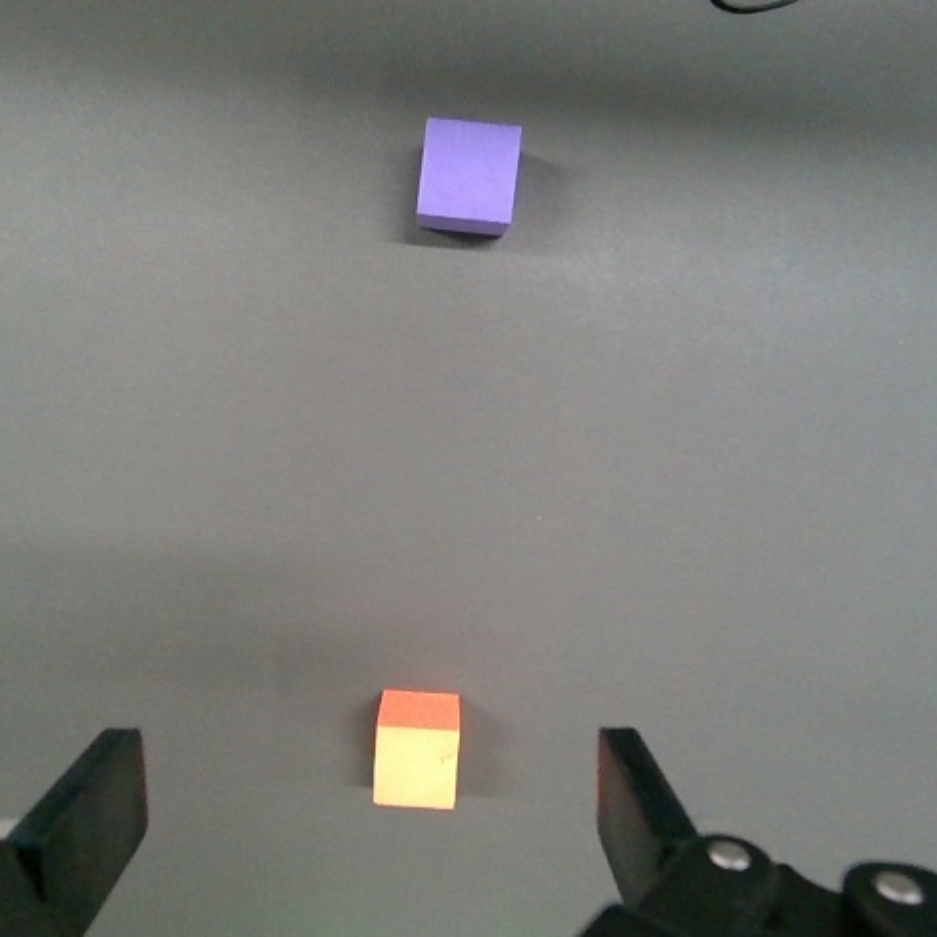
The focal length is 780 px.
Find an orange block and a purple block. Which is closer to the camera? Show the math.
Orange block: at (416, 730), depth ≈ 55.8 cm
Purple block: at (470, 158), depth ≈ 49.1 cm
Compare the depths: 49.1 < 55.8
Answer: purple block
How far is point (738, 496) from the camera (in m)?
0.576
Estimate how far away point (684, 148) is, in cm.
53.6
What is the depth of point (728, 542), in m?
0.582
